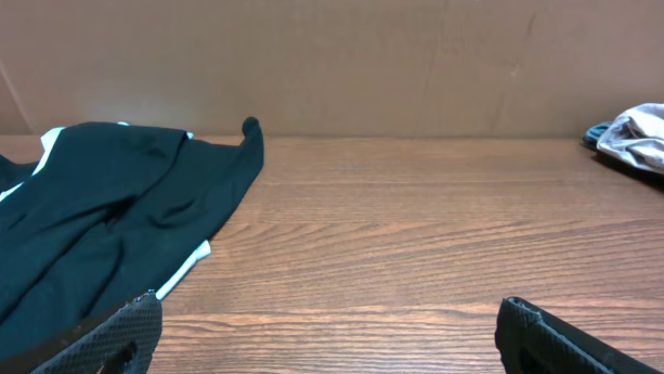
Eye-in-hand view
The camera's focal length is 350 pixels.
In this photo, of the surface at (114, 229) and the surface at (74, 110), the one closer to the camera is the surface at (114, 229).
Seen from the camera, the surface at (276, 130) lies at a depth of 617 mm.
The distance between the lens and the surface at (211, 207) is 410 mm.
As the crow flies, the surface at (588, 167) to the surface at (211, 207) is 581 mm.
The segment joining the surface at (387, 219) and the surface at (95, 331) has a length of 368 mm.
